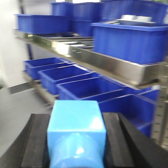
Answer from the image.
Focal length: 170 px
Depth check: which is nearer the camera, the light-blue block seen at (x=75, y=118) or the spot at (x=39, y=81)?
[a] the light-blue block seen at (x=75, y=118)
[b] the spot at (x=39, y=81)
a
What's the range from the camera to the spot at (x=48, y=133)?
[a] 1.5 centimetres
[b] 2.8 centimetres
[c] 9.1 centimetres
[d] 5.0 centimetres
c
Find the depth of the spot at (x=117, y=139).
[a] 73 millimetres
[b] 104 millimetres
b
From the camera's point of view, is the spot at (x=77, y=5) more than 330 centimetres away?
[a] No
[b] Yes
a
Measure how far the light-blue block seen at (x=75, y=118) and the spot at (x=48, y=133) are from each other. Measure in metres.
0.019 metres
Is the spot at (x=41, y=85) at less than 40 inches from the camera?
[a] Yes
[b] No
b
